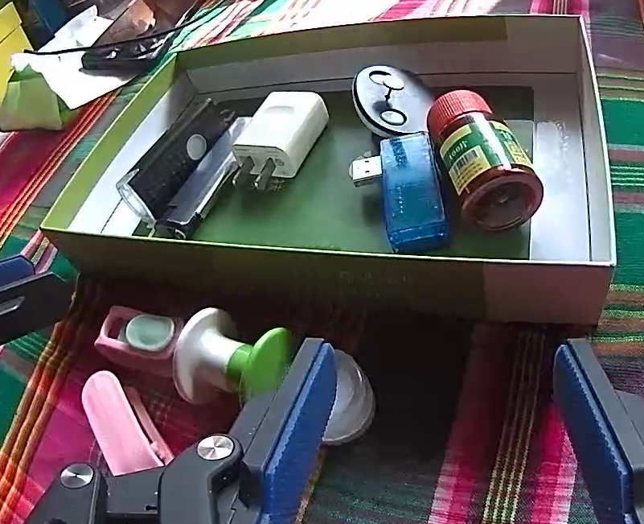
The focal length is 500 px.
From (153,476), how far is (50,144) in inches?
14.27

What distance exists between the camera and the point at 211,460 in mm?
82

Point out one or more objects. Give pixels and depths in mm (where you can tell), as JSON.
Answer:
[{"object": "clear round lid", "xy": [352, 395]}, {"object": "stamper", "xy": [227, 359], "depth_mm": 155}, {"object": "pink clip", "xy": [119, 423], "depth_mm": 155}]

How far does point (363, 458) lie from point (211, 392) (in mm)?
54

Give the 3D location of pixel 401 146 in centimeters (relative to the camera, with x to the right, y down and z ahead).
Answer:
(3.2, -4.8, 19.9)

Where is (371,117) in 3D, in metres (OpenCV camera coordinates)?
(0.020, -0.062, 0.208)

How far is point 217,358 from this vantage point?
155 millimetres

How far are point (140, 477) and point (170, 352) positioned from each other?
8.7 centimetres

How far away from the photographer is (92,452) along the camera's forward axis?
17.8cm

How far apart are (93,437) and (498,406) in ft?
0.521

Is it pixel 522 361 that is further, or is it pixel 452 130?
pixel 452 130

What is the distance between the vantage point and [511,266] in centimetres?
13.0

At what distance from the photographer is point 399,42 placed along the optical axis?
23.8cm

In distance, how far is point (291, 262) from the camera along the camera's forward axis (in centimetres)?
16.0

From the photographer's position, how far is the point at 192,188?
234 mm

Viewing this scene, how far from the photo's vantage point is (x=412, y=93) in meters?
0.221

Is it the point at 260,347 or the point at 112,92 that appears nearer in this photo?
the point at 260,347

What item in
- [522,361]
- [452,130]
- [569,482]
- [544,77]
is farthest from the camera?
[544,77]
